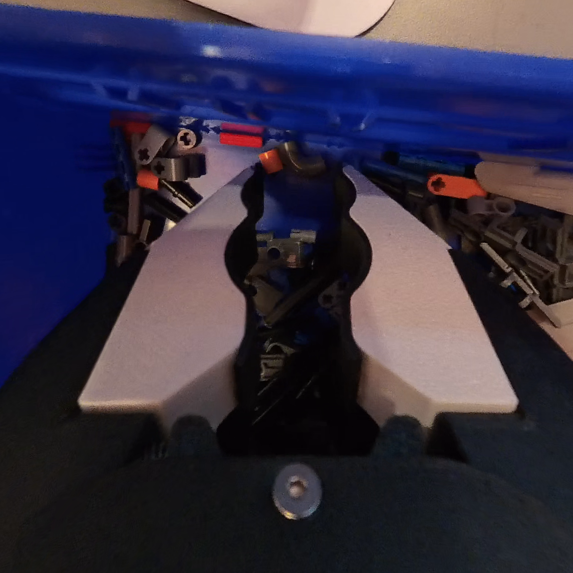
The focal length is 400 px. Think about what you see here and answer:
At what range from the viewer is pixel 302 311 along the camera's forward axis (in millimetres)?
167

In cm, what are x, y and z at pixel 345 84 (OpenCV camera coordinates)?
(0.9, -3.0, 5.3)

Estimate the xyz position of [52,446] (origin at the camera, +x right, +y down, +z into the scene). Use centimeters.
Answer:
(-3.3, 2.1, 6.4)

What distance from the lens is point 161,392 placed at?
0.228ft

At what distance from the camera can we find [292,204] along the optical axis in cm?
15.5

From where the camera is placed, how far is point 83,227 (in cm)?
14.4

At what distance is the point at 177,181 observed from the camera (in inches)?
5.99

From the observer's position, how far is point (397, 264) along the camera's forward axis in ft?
0.291

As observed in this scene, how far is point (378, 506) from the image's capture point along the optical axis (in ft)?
0.175

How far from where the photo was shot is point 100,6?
133 millimetres

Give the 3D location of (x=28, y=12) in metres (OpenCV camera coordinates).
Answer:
(-0.034, -0.036, 0.048)

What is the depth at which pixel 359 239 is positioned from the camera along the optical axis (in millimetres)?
97
